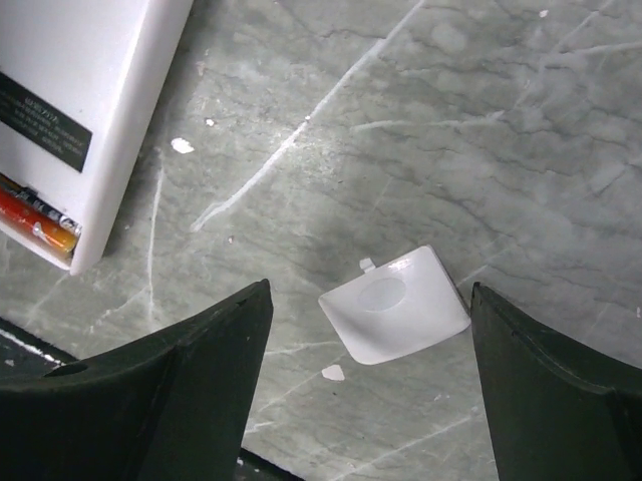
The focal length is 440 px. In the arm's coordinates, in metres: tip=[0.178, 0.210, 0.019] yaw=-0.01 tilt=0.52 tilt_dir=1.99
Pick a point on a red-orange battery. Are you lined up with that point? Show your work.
Red-orange battery: pixel (16, 212)
Spot straight below the gripper: (377, 278)
Gap right in the picture ≈ -0.138 m
Gap up in the picture ≈ 0.020 m
Picture right, in the arm's axes = (cos(yaw), sin(yaw)) = (cos(-0.01), sin(-0.01)) = (1.000, -0.010)
Picture up, in the arm's axes = (-sin(yaw), cos(yaw)) = (0.010, 1.000)
Move = gap right × picture right + gap up × picture up = -0.138 × (1.000, -0.010) + 0.020 × (0.010, 1.000) = (-0.138, 0.021) m
New position = tip + move = (0.178, 0.210) + (-0.138, 0.021) = (0.040, 0.231) m
Distance to move = √((-0.138)² + 0.021²) = 0.140 m
Lined up (within 0.02 m)? 0.140 ≥ 0.02, so no
